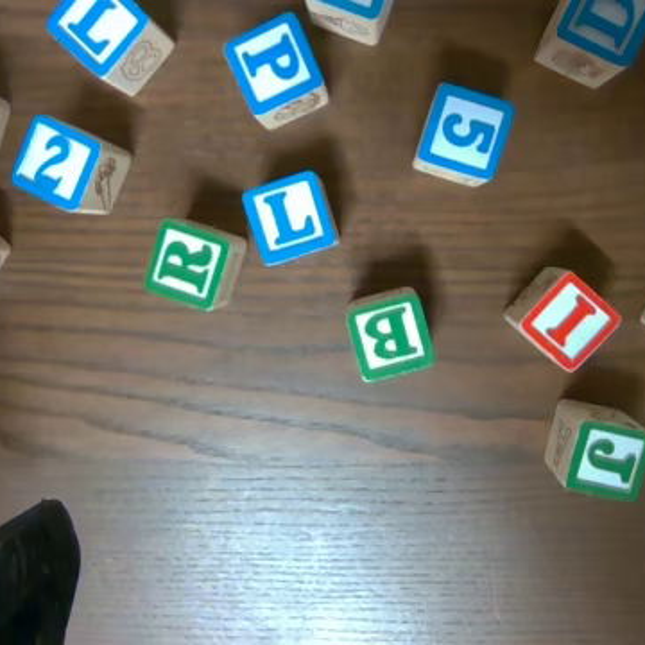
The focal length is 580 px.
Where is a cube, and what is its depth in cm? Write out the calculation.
Position in the image: (271, 60)
Opposite edges: (241, 89), (313, 56)
Span in pixels = sqrt((313 - 241)**2 + (89 - 56)**2) = 79 px
Physical span ~ 3.0 cm
Distance = focal length * physical span / span in pixels = 580 * 3.0 / 79 = 22.0 cm
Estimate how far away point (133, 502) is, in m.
0.278
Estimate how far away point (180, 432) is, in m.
0.272
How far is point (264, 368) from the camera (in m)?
0.266
